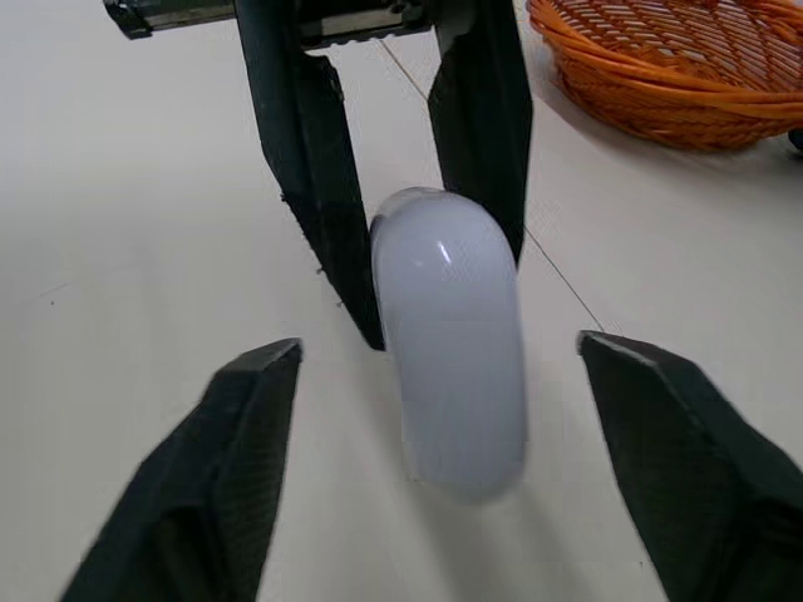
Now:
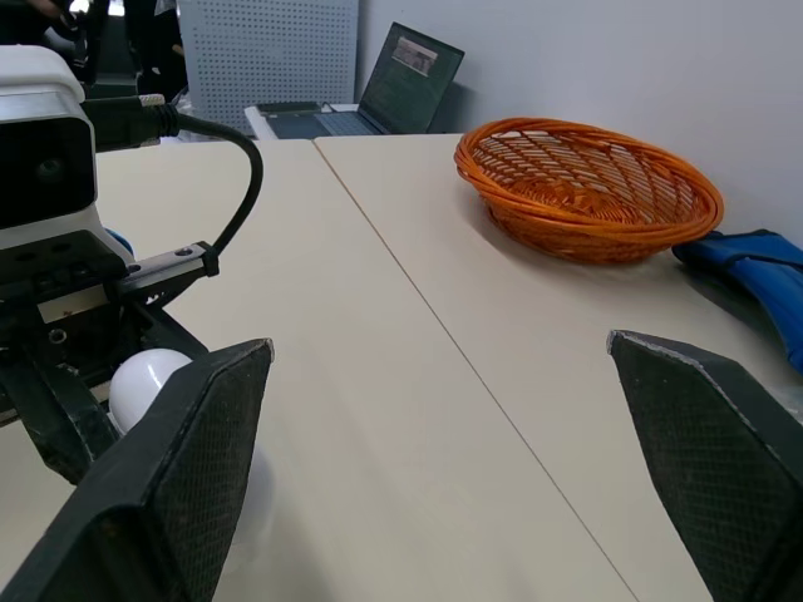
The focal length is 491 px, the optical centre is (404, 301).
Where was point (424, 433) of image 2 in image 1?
hidden
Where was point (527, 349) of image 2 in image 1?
[622, 249]
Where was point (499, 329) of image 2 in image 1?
[587, 223]
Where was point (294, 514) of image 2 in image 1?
[355, 447]
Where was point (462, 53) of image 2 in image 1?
out of view
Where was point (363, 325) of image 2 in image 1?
hidden
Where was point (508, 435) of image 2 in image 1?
hidden
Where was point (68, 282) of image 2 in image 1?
moved
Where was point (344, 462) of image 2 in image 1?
hidden
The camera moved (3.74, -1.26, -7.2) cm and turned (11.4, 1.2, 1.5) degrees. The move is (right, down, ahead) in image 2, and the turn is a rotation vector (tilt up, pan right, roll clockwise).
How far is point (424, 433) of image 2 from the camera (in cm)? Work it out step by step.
Same point in image 1: hidden, so can't triangulate
Depth ≈ 32.2 cm
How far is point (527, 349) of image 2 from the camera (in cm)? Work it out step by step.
Same point in image 1: (622, 249)
Lens distortion: small
Without the rotation = (622, 249) rotated by (-11.4, -1.2, -1.5) degrees = (609, 342)
Shift in x = 609 − 527 = 82 px
Pixels from centre = 609 − 404 = 205 px
Depth = (focal length × move right − pixels from centre × move ahead) ÷ shift = (491 × 3.74 − 205 × (-7.2)) ÷ 82 = (1836.34 − (-1476)) ÷ 82 = 3312.34 ÷ 82 = 40.4 cm
